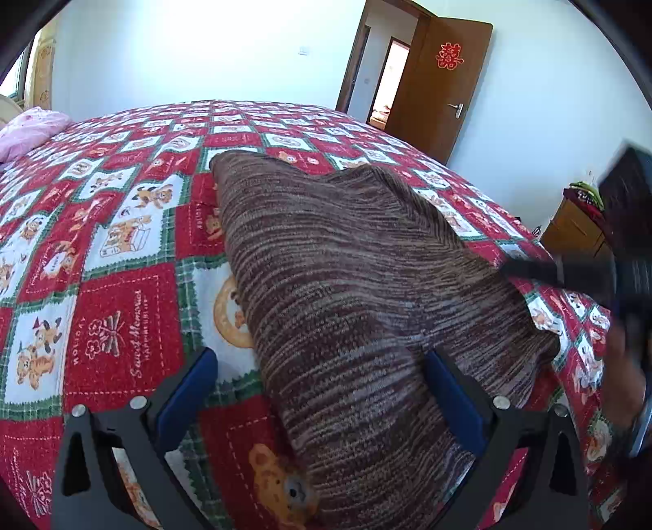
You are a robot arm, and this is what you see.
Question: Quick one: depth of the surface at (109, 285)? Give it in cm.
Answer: about 12.5 cm

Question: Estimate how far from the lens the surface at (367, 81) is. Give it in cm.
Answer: about 310.9 cm

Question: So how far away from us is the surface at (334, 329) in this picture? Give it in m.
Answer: about 0.094 m

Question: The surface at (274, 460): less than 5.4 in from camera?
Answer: yes

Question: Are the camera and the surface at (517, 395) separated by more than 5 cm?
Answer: yes

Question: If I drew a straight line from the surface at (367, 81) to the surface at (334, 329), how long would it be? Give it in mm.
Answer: about 4515 mm

